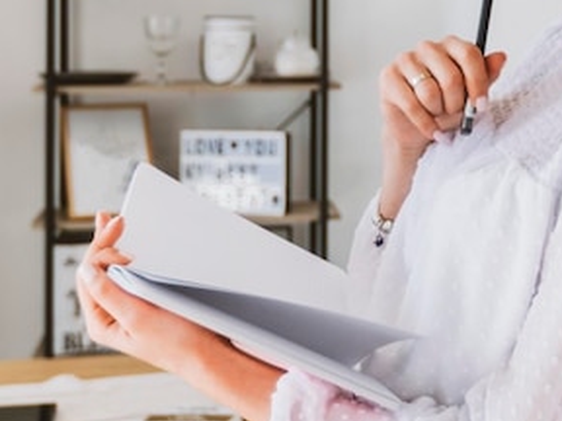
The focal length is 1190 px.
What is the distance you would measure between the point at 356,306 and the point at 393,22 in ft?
8.67

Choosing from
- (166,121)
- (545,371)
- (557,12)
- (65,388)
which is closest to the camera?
(545,371)

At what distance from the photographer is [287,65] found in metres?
3.42

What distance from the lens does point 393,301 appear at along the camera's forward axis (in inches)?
44.9

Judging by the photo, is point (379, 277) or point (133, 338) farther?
point (379, 277)

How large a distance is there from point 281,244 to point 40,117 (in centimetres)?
253

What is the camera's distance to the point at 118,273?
3.00 feet

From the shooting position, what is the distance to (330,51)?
3.70 metres

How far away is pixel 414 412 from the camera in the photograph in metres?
0.90

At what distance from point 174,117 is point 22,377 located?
157cm

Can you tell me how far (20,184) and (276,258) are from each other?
2.57m

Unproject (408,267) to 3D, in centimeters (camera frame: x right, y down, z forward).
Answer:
(12, 5, 112)

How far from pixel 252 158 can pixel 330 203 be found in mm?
314

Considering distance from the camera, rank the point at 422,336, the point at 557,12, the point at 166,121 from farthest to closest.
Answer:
the point at 166,121 > the point at 557,12 > the point at 422,336

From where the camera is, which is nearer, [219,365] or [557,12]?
[219,365]

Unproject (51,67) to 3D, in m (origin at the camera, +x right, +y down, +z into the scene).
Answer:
(-0.64, -0.40, 3.29)

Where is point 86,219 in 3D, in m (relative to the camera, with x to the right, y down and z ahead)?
(-0.56, 0.03, 3.40)

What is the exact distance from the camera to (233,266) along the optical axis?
1118mm

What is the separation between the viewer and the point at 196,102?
3668 mm

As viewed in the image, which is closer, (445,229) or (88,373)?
(445,229)

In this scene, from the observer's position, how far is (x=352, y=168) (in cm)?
376

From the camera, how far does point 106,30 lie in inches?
142

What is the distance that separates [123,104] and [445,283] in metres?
2.67
